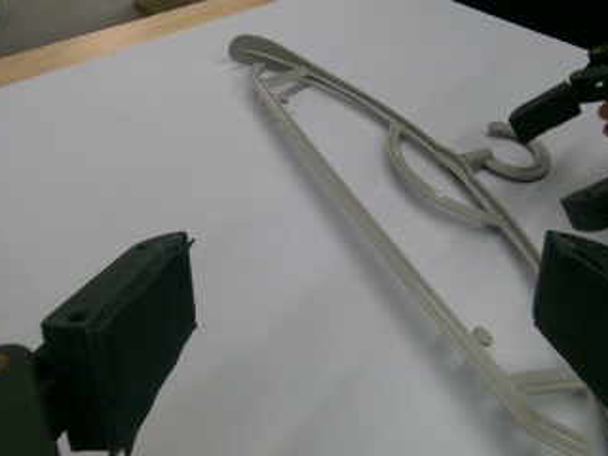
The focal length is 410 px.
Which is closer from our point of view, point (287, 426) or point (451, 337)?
point (287, 426)

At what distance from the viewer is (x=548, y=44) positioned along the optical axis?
0.442 m

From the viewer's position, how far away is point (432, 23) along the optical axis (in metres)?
0.468

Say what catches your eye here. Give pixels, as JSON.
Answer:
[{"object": "hanger", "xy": [375, 236]}]

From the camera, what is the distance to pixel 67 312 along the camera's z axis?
0.066 meters

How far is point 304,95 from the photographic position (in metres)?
0.357

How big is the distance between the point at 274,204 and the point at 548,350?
0.177 metres

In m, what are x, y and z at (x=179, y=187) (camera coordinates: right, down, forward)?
(-0.082, -0.027, 0.277)

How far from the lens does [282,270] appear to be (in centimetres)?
23.5

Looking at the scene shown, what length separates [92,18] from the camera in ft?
5.802

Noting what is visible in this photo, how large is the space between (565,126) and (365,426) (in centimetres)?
30.6

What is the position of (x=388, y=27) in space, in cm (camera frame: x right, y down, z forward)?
(9.5, -22.4, 45.6)

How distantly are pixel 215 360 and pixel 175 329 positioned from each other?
0.396 feet

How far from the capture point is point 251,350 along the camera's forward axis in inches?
8.00

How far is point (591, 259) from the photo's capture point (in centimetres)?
7.6

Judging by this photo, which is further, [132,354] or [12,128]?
[12,128]

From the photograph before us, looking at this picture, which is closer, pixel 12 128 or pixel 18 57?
pixel 12 128

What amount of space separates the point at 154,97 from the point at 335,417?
0.287m
